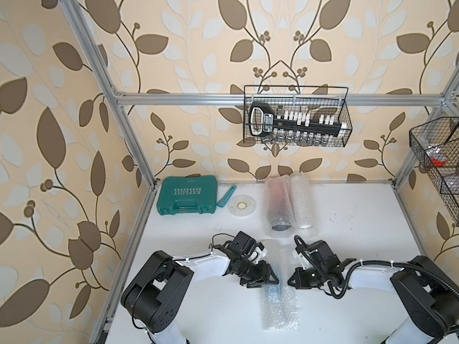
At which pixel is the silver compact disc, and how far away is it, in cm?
(242, 204), 114.1 cm
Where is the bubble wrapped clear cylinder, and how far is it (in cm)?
(301, 202), 104.9 cm
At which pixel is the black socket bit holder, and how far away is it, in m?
(263, 120), 0.857 m
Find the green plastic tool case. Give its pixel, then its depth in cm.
(199, 194), 111.9 cm
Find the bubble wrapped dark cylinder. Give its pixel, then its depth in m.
(281, 211), 0.995 m
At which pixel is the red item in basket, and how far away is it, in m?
(433, 162), 0.829 m
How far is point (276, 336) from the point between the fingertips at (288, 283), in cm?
17.8
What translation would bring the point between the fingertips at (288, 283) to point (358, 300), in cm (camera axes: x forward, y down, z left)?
-4.2, 4.7, -23.4
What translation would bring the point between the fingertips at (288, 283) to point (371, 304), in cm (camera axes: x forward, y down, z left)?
-5.0, 5.7, -27.4
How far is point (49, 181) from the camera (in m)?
0.678
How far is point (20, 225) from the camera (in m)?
0.597
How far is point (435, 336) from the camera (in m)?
0.469
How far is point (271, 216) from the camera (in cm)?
99.2
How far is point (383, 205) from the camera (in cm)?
114.3
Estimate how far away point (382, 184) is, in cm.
123.0
